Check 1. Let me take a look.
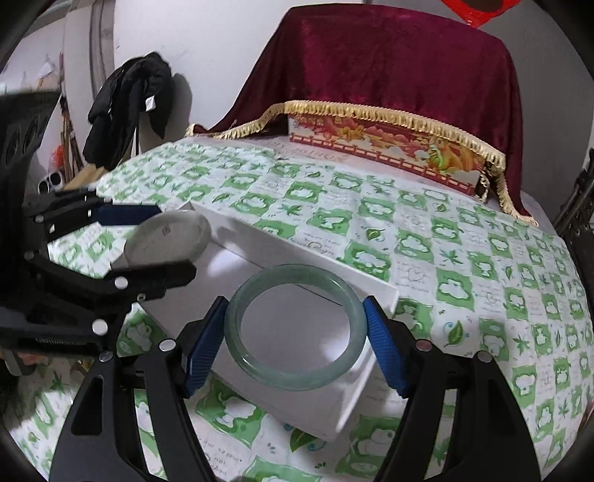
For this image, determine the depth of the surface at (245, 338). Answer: Maybe 0.144 meters.
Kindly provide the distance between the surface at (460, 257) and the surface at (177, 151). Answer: About 0.536 meters.
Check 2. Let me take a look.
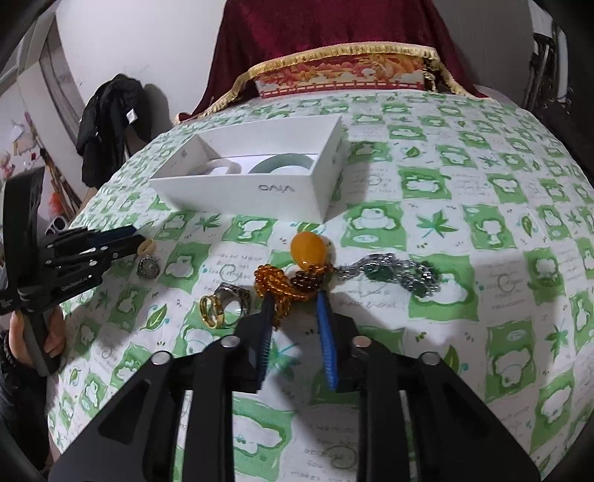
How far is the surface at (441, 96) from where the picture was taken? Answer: The camera is 0.286 meters from the surface at (441, 96).
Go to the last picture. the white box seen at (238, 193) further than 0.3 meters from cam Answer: no
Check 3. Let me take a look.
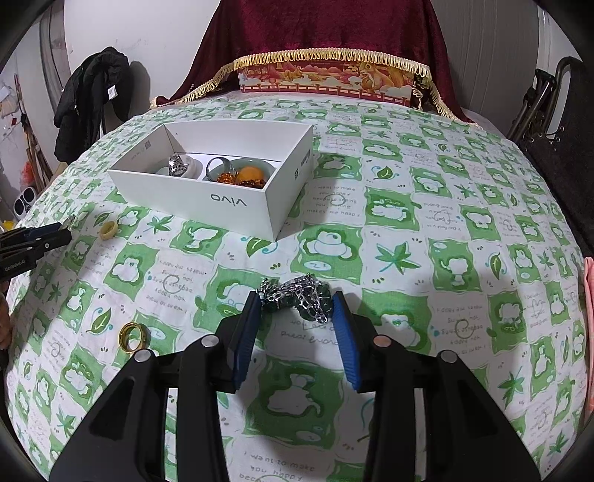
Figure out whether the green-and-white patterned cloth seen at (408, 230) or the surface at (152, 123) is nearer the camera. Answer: The green-and-white patterned cloth seen at (408, 230) is closer to the camera.
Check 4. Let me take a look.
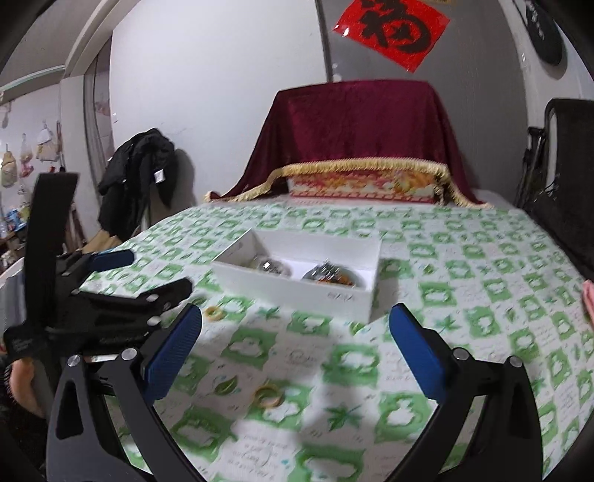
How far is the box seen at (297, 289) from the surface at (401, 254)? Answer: They're about 0.174 meters apart.
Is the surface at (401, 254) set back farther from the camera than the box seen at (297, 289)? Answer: yes
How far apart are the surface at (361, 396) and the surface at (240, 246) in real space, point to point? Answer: Roughly 0.238 meters.
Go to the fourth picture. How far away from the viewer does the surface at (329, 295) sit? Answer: It's roughly 0.206 meters from the lens.
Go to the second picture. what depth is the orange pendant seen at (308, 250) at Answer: 0.136 meters.
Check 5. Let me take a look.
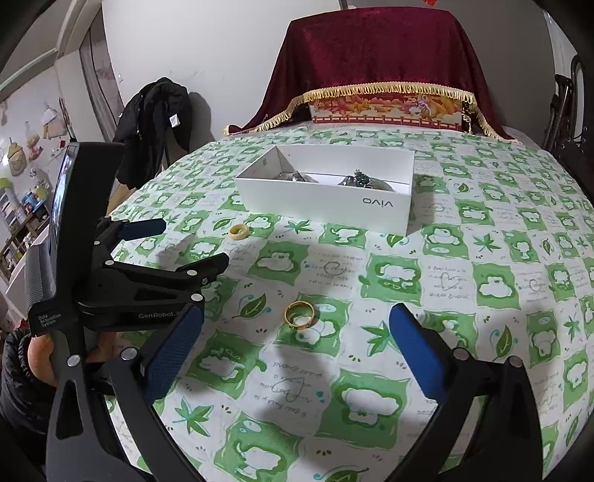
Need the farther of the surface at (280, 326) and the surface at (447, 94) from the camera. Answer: The surface at (447, 94) is deeper.
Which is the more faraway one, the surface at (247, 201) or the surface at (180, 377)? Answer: That's the surface at (247, 201).
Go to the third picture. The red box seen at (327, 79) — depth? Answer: The depth is 0.387 meters.
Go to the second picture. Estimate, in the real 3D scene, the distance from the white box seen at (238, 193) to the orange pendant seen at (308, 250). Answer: About 0.075 meters apart.
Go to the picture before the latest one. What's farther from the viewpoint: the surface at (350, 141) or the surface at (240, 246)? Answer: The surface at (350, 141) is more distant.
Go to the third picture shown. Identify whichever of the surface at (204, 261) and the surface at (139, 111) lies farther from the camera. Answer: That would be the surface at (139, 111).
